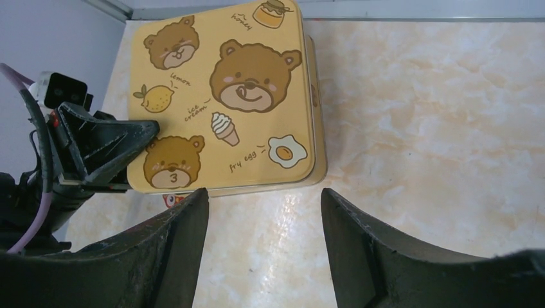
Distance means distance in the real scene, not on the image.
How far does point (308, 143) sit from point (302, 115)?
2.5 cm

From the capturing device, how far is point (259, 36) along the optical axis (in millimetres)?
254

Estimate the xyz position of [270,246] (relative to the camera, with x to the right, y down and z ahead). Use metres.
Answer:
(-0.002, 0.103, 0.315)

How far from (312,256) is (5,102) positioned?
58.5 centimetres

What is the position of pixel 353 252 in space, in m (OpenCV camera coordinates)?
(0.027, 0.032, 0.092)

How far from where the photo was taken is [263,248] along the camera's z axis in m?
0.321

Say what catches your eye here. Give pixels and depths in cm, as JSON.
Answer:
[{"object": "bear lid", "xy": [225, 96], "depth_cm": 25.4}]

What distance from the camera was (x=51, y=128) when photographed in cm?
26.9

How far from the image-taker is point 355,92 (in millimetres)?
288

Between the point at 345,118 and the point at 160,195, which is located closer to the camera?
the point at 345,118

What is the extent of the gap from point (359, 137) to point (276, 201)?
0.117m

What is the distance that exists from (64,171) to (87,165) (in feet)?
0.063

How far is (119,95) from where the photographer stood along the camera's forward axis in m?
0.536

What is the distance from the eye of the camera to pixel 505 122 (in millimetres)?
219

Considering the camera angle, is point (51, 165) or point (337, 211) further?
point (51, 165)

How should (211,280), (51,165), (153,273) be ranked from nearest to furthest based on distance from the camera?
(153,273) → (51,165) → (211,280)

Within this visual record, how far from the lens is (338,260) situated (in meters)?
0.112

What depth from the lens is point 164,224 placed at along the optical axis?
9.2 cm
